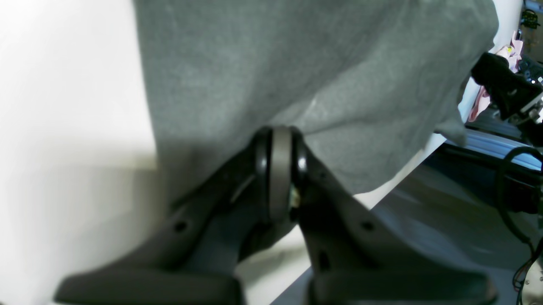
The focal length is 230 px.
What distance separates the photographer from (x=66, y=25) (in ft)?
0.21

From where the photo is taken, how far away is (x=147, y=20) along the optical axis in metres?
0.07

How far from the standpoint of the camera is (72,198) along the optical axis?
0.08m

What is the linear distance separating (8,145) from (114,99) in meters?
0.03

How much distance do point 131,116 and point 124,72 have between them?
15 millimetres

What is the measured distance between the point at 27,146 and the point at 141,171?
0.112 ft

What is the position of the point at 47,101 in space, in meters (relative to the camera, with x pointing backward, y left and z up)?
(-0.068, 0.069, 0.016)

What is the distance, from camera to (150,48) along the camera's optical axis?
0.250ft

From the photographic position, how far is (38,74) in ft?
0.21

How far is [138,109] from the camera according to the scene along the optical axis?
0.275 feet

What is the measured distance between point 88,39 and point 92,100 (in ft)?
0.06

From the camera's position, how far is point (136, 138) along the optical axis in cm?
8.8

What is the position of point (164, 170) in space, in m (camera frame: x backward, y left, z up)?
(-0.097, 0.047, -0.007)

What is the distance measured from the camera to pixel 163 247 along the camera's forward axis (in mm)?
58

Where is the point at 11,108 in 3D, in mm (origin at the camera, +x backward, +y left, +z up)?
(-63, 75, 13)

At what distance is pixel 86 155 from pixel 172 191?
34 mm

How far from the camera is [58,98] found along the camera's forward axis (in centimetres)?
7.0

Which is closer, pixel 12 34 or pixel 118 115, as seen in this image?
pixel 12 34
